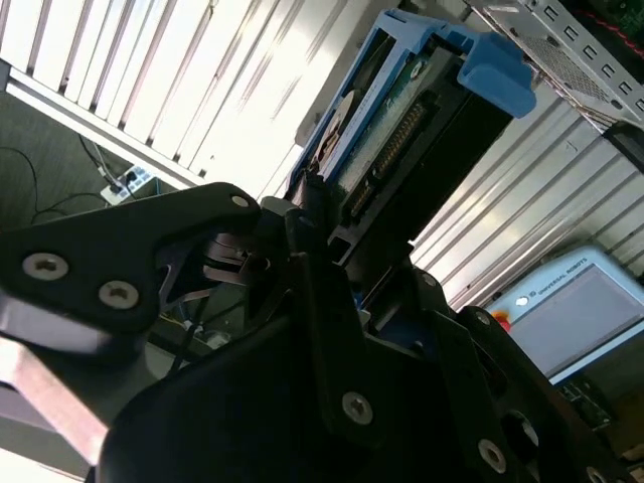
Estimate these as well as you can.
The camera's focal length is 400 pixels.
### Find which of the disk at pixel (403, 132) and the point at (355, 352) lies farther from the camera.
The more distant is the disk at pixel (403, 132).

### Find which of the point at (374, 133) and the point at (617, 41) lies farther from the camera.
The more distant is the point at (617, 41).

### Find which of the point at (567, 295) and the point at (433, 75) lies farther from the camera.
The more distant is the point at (567, 295).

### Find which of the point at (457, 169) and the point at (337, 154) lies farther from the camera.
The more distant is the point at (337, 154).

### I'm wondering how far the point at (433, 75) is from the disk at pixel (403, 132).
Straight line: 1.7 cm.

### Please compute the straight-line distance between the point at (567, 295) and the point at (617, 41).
Around 40.2 cm, point to point.

